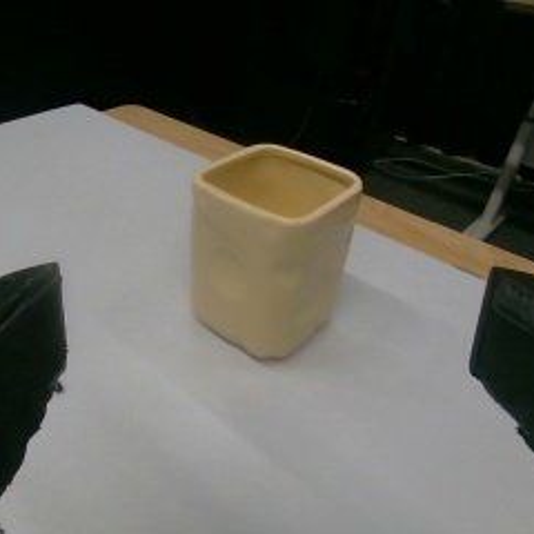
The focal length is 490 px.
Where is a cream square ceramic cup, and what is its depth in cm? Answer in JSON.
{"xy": [274, 245], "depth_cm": 25.8}
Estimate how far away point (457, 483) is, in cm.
25.7
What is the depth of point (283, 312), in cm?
28.6
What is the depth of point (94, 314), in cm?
34.8
